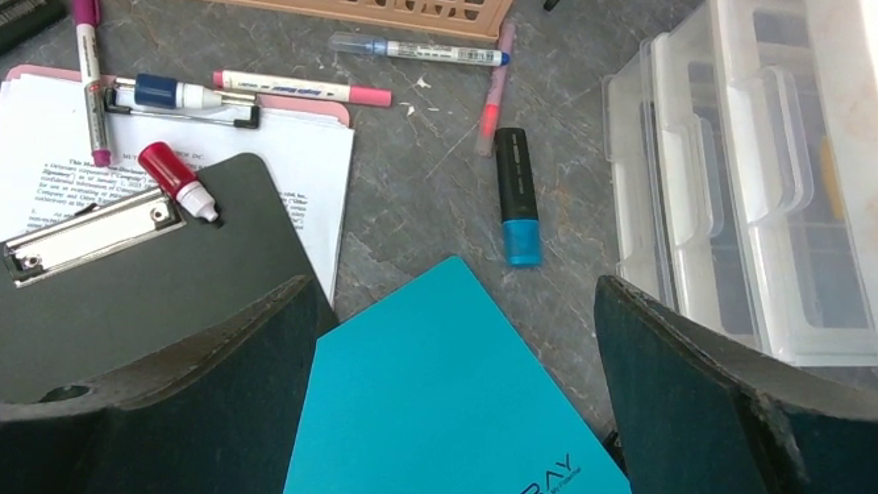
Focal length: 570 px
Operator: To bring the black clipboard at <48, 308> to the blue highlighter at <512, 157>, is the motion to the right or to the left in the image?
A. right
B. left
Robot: A
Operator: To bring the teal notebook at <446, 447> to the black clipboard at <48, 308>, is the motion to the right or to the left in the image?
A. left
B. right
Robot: A
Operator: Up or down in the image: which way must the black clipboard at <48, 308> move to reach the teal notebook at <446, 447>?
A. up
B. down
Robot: B
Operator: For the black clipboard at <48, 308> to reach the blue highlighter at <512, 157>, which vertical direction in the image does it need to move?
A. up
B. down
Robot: A
